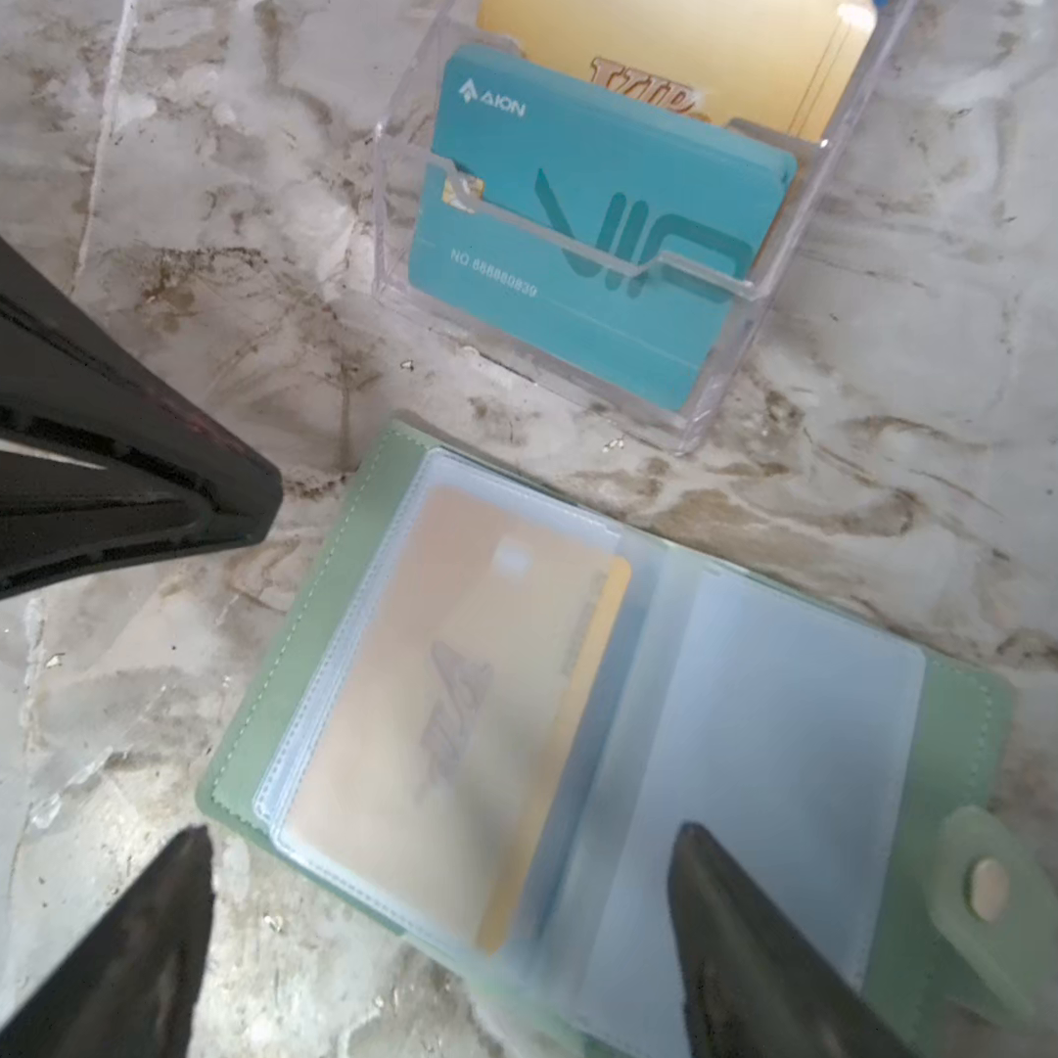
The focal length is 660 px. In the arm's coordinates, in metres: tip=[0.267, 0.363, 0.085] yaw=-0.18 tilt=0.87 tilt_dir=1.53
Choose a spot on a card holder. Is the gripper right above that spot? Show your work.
Card holder: at (786, 770)
Spot straight below the gripper: (472, 832)
Gap right in the picture ~ 0.069 m
Gap up in the picture ~ 0.012 m
Picture right, in the arm's axes = (cos(yaw), sin(yaw)) = (cos(-0.18), sin(-0.18)) = (0.984, -0.179)
Picture up, in the arm's axes = (-sin(yaw), cos(yaw)) = (0.179, 0.984)
Move = gap right * picture right + gap up * picture up = 0.069 * (0.984, -0.179) + 0.012 * (0.179, 0.984) = (0.070, -0.001) m
Goal = tip + move = (0.267, 0.363) + (0.070, -0.001) = (0.337, 0.362) m
Distance to move = sqrt(0.070**2 + (-0.001)**2) = 0.070 m
Lined up (within 0.02 m)? 0.070 >= 0.02, so no
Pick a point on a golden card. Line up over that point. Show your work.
Golden card: at (440, 718)
Spot straight below the gripper: (472, 832)
Gap right in the picture ~ -0.006 m
Gap up in the picture ~ 0.022 m
Picture right, in the arm's axes = (cos(yaw), sin(yaw)) = (cos(-0.18), sin(-0.18)) = (0.984, -0.179)
Picture up, in the arm's axes = (-sin(yaw), cos(yaw)) = (0.179, 0.984)
Move = gap right * picture right + gap up * picture up = -0.006 * (0.984, -0.179) + 0.022 * (0.179, 0.984) = (-0.002, 0.023) m
Goal = tip + move = (0.267, 0.363) + (-0.002, 0.023) = (0.265, 0.386) m
Distance to move = sqrt((-0.002)**2 + 0.023**2) = 0.023 m
Lined up before moving (within 0.02 m)? 0.023 >= 0.02, so no
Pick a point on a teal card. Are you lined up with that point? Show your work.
Teal card: at (593, 232)
Spot straight below the gripper: (472, 832)
Gap right in the picture ~ 0.036 m
Gap up in the picture ~ 0.127 m
Picture right, in the arm's axes = (cos(yaw), sin(yaw)) = (cos(-0.18), sin(-0.18)) = (0.984, -0.179)
Picture up, in the arm's axes = (-sin(yaw), cos(yaw)) = (0.179, 0.984)
Move = gap right * picture right + gap up * picture up = 0.036 * (0.984, -0.179) + 0.127 * (0.179, 0.984) = (0.058, 0.119) m
Goal = tip + move = (0.267, 0.363) + (0.058, 0.119) = (0.325, 0.482) m
Distance to move = sqrt(0.058**2 + 0.119**2) = 0.132 m
Lined up (within 0.02 m)? 0.132 >= 0.02, so no
